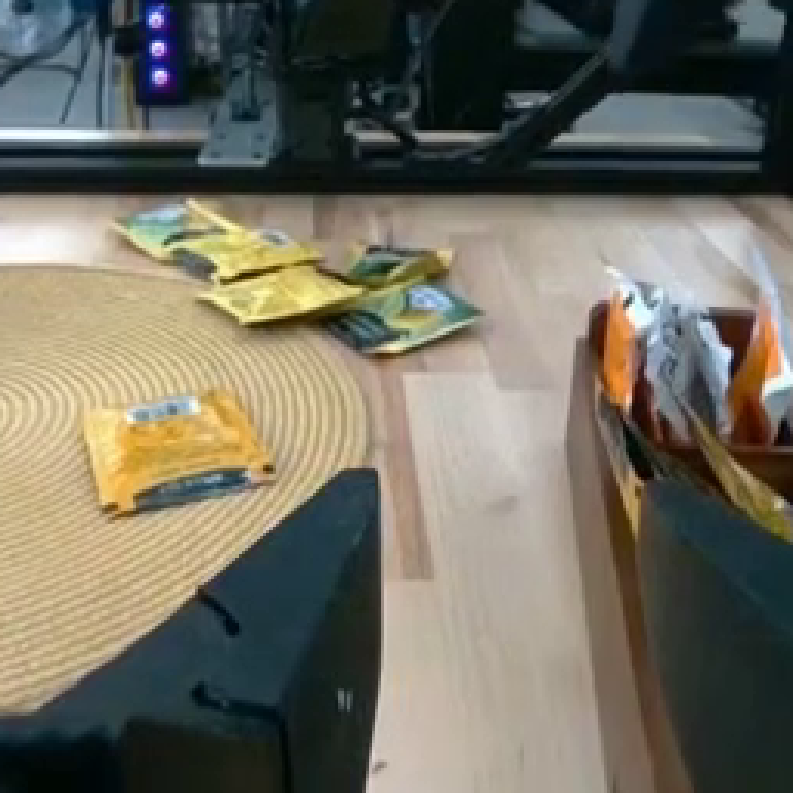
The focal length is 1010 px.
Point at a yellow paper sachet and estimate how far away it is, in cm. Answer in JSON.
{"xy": [181, 453], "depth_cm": 32.9}
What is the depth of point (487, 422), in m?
0.355
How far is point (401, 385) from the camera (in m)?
0.372
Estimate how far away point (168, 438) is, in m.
0.335
